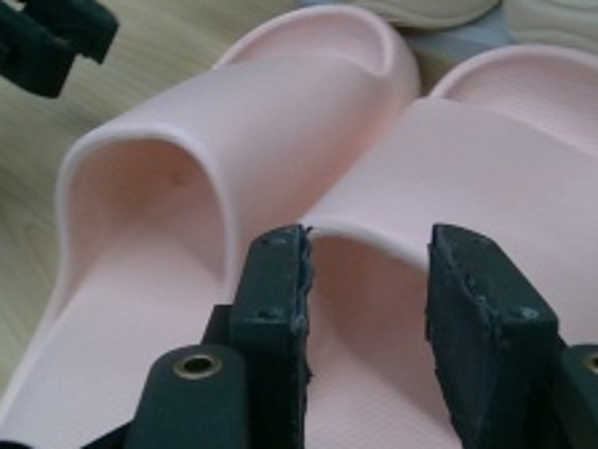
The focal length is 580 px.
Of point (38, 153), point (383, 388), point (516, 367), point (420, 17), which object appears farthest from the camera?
point (38, 153)

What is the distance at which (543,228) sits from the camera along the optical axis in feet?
0.43

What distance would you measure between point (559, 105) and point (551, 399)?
0.15 metres

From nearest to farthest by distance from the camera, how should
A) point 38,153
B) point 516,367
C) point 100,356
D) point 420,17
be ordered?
point 516,367 < point 100,356 < point 420,17 < point 38,153

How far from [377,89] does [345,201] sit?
0.10m

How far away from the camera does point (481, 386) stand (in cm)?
7.8

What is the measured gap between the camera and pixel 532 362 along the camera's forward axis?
7.4cm

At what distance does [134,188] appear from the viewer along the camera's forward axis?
0.745 feet

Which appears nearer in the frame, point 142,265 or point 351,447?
point 351,447

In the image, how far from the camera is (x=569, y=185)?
0.15m

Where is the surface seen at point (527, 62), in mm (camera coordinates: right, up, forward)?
(80, 56, 200)

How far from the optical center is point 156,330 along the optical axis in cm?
21.5

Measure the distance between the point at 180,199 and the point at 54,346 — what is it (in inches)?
2.85

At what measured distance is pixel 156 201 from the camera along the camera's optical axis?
0.770ft

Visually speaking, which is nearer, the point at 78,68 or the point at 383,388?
the point at 383,388

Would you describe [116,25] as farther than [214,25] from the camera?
No

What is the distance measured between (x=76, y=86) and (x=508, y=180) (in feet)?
0.96

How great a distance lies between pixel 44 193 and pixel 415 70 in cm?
20.1

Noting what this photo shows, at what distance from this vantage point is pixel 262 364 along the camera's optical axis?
0.08m

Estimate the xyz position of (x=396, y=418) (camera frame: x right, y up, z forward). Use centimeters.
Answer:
(3.0, -6.0, 17.5)

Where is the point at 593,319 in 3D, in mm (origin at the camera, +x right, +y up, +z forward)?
(63, -20, 120)

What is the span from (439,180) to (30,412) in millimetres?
158

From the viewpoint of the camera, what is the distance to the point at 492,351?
0.246 ft
